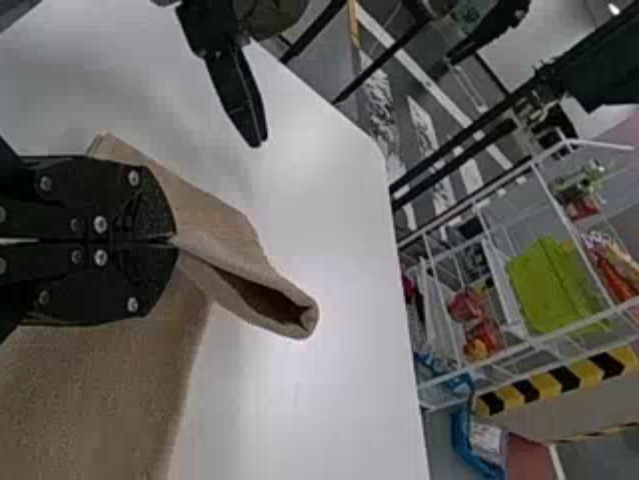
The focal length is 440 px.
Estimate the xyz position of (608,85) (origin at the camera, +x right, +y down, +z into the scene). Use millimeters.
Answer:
(1205, -647, 1786)

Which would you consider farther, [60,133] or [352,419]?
[352,419]

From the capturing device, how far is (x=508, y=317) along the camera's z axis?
1954mm

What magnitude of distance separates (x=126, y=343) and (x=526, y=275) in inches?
62.04

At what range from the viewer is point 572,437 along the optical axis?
2.477m

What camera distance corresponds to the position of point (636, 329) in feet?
4.677

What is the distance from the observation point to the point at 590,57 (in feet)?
5.869

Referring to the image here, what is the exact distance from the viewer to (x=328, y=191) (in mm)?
699

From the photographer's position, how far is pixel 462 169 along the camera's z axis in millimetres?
4743

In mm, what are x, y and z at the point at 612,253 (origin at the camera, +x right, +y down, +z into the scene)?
(948, 42, 1390)

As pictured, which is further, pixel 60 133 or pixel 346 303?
pixel 346 303

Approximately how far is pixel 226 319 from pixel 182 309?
0.202 ft

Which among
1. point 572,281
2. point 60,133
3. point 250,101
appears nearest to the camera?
point 60,133

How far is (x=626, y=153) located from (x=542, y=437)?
5.487ft

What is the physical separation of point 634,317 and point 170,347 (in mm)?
1532

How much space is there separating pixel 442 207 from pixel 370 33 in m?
2.455

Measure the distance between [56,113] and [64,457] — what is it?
0.307 m

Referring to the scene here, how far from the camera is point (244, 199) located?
541 mm

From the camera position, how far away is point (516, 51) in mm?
8121

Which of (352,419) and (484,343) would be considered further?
(484,343)

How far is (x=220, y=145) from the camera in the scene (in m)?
0.565

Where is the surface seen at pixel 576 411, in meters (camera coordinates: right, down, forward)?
(1.335, 0.890, 2.234)

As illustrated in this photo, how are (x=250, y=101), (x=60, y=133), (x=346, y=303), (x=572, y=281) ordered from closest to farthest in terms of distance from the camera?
1. (x=60, y=133)
2. (x=250, y=101)
3. (x=346, y=303)
4. (x=572, y=281)
